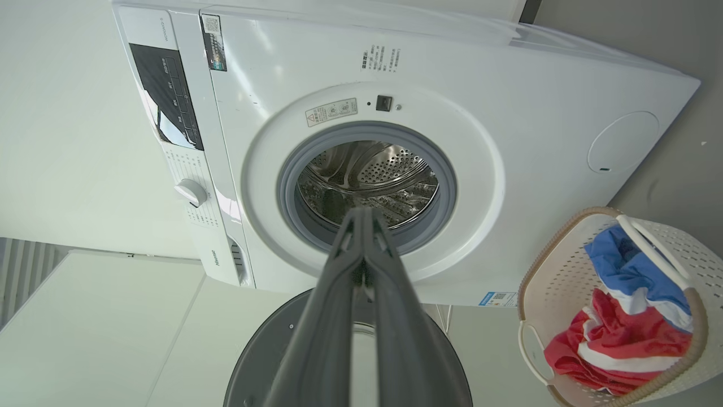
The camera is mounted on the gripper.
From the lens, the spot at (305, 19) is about 33.3cm away.
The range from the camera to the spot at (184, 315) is 150.0cm.
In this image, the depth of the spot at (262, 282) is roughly 67.9cm.
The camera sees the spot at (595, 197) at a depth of 49.6cm.
